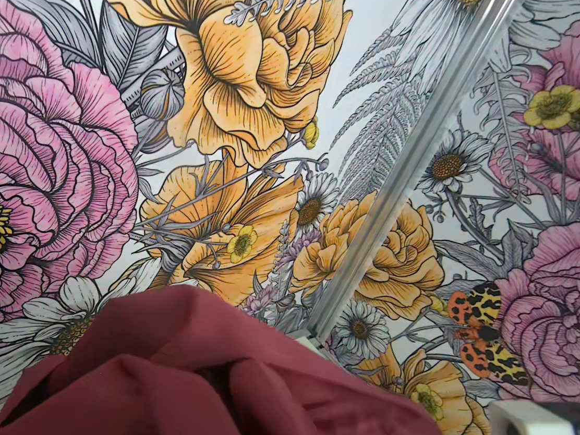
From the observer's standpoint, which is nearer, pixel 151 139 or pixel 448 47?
pixel 151 139

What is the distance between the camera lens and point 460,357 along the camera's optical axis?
734mm

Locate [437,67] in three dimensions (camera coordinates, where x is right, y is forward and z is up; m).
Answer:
(0.233, 0.679, 0.236)

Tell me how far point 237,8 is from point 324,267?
54.3 centimetres

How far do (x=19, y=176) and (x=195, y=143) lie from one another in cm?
19.1

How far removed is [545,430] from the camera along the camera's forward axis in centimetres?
21.7

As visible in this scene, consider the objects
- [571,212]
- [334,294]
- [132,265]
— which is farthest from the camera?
[334,294]

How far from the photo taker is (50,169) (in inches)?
11.40

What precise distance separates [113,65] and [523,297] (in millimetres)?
688

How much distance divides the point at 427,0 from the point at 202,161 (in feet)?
1.30

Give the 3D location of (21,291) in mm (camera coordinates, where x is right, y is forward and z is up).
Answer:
(-291, 323, -77)

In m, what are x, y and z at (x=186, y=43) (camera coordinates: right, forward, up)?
(-0.103, 0.335, 0.162)

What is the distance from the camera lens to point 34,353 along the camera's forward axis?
1.217ft

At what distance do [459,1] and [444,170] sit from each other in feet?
0.83

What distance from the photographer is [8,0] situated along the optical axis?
215mm

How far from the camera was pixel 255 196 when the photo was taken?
1.703ft

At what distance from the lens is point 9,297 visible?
31.5cm

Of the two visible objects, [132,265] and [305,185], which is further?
[305,185]

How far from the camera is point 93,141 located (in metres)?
0.31

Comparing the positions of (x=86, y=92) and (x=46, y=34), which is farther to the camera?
(x=86, y=92)

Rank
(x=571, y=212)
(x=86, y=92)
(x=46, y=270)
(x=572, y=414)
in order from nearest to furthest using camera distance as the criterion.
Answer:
1. (x=572, y=414)
2. (x=86, y=92)
3. (x=46, y=270)
4. (x=571, y=212)

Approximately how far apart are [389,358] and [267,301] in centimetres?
29.6

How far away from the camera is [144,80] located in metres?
0.32
